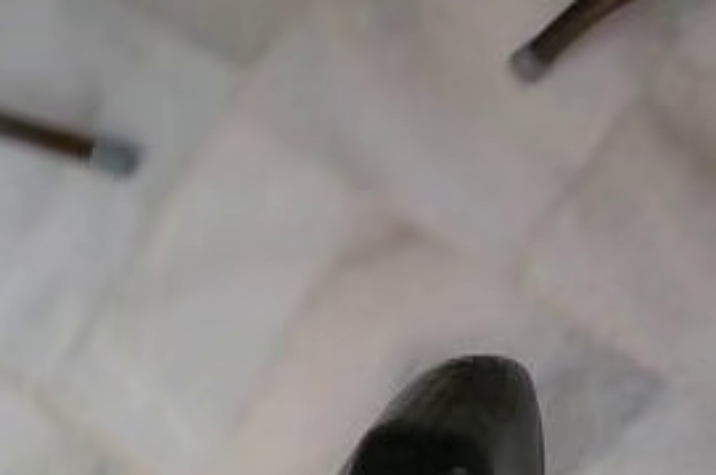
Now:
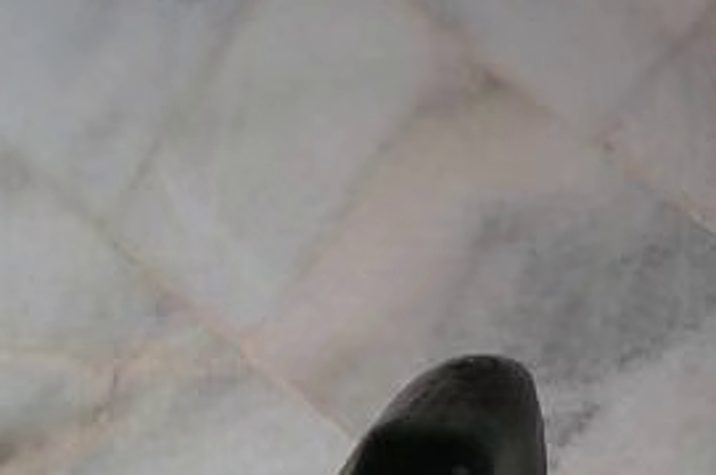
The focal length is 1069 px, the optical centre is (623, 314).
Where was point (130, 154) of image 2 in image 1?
[67, 329]
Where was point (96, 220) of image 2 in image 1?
[35, 395]
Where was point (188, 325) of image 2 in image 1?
out of view
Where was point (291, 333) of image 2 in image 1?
out of view
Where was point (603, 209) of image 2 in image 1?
[517, 339]
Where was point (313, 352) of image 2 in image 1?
out of view
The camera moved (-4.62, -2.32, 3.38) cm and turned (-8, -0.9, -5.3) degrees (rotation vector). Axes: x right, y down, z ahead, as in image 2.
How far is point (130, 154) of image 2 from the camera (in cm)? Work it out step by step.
Match in image 1: (67, 329)
Lens distortion: small
Without the rotation = (67, 329) rotated by (8, 0.9, 5.3) degrees = (90, 129)
Disparity in x = 90 - 130 = -40 px
Pixels from centre = 90 - 623 = -533 px
Depth = (focal length · move right - pixels from centre · move ahead) / disparity = (1069 · (-4.62) - (-533) · 3.38) / (-40) = (-4938.78 - (-1801.54)) / (-40) = -3137.24 / (-40) = 78.4 cm
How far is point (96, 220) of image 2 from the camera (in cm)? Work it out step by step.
Match in image 1: (35, 395)
Lens distortion: small
Without the rotation = (35, 395) rotated by (8, 0.9, 5.3) degrees = (57, 192)
Disparity in x = 57 - 96 = -39 px
Pixels from centre = 57 - 623 = -566 px
Depth = (focal length · move right - pixels from centre · move ahead) / disparity = (1069 · (-4.62) - (-566) · 3.38) / (-39) = (-4938.78 - (-1913.08)) / (-39) = -3025.7 / (-39) = 77.6 cm
